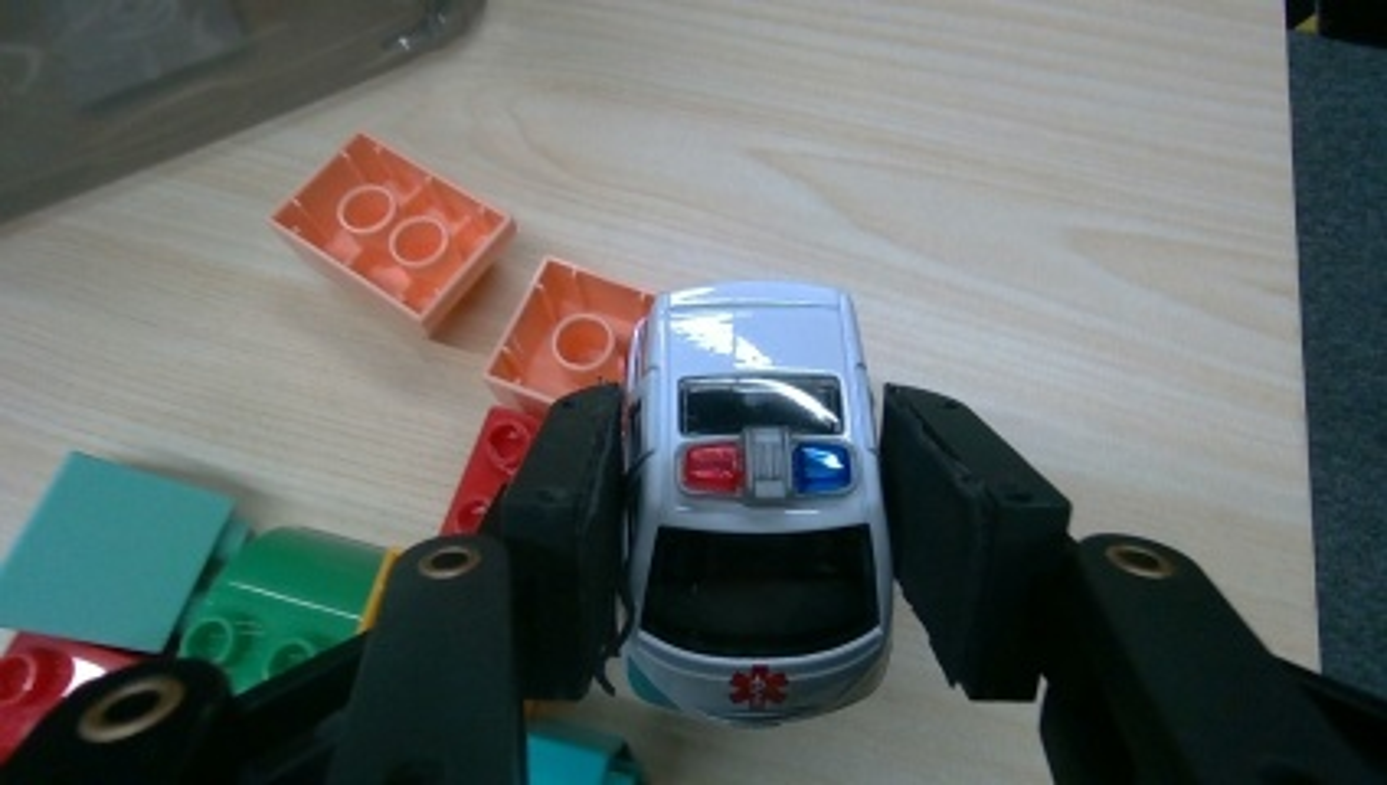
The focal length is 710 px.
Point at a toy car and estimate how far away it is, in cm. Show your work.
Pixel: (757, 645)
Edge pixels: (629, 502), (881, 502)
Span in pixels = 881 - 629 = 252 px
Actual span: about 2.8 cm
Distance = focal length * actual span / span in pixels = 710 * 2.8 / 252 = 7.9 cm
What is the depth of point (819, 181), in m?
0.193
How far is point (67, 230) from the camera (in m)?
0.188
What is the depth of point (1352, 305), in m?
0.900
